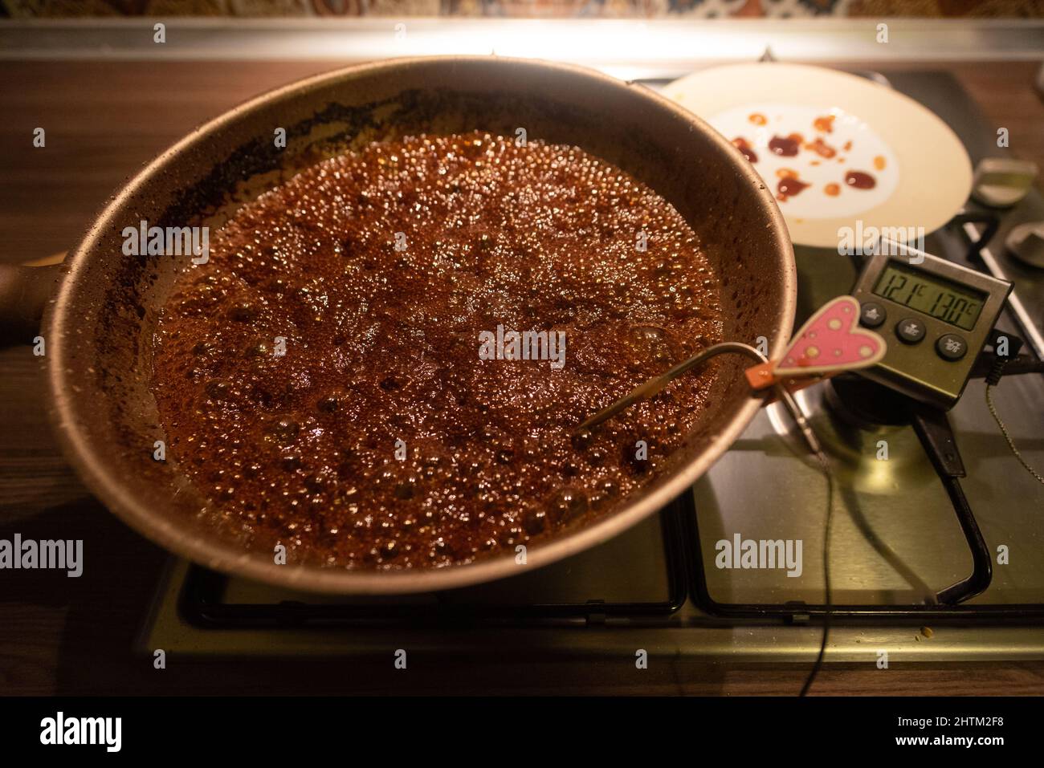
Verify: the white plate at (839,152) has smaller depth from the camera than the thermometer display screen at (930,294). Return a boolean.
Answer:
False
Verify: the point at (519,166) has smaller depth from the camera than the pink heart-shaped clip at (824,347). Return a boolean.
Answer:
False
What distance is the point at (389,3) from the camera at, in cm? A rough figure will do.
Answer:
Looks like 55 cm.
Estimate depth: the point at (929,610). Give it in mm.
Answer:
About 303 mm.
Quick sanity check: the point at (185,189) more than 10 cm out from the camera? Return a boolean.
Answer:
True
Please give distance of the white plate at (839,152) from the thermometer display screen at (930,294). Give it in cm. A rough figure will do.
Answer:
Close to 18 cm.
